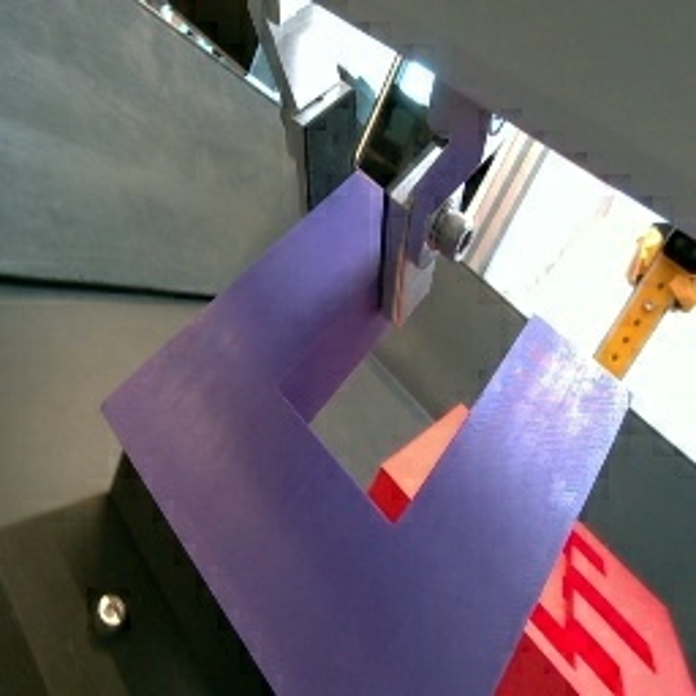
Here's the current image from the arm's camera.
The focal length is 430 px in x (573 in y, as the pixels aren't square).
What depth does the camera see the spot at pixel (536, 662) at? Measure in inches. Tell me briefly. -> Its depth is about 9.0 in.
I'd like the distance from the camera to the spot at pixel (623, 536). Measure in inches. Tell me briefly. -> 18.4 in.
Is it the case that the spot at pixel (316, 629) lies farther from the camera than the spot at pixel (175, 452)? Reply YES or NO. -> NO.
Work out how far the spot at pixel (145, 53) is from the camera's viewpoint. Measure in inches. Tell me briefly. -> The camera is 15.1 in from the spot at pixel (145, 53).
